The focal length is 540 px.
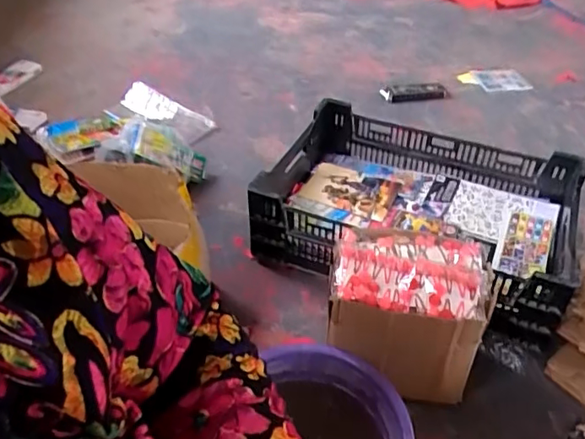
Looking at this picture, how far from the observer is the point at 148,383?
0.282 meters

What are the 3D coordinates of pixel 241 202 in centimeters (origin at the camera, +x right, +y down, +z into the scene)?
(-12.4, -4.2, 130.3)

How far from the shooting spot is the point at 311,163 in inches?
53.38

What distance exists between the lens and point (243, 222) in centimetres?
127.0

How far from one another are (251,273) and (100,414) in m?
0.932

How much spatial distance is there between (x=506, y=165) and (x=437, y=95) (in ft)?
1.893

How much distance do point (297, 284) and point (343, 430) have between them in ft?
1.070

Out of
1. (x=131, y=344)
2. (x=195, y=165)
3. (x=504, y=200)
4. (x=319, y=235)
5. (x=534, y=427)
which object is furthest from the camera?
(x=195, y=165)

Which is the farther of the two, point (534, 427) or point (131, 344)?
point (534, 427)

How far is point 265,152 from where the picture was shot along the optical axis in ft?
4.976

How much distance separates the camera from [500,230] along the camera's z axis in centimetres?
109.5

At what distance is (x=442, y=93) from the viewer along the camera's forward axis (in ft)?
5.482

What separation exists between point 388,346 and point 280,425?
56.7cm

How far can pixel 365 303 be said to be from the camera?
0.762 m

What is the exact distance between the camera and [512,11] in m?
2.053

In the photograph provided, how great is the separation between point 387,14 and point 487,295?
5.878 feet

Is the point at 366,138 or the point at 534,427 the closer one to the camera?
the point at 534,427

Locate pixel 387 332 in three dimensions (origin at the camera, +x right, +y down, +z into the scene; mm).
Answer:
(141, 168, 794)

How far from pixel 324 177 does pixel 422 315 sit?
578 millimetres

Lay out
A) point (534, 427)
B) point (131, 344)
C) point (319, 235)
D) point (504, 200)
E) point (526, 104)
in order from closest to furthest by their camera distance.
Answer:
point (131, 344) < point (534, 427) < point (319, 235) < point (504, 200) < point (526, 104)

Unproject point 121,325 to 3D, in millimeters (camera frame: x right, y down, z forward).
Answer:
(-76, 47, 241)

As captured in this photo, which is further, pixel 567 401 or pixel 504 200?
pixel 504 200

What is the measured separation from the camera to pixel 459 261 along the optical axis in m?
0.810
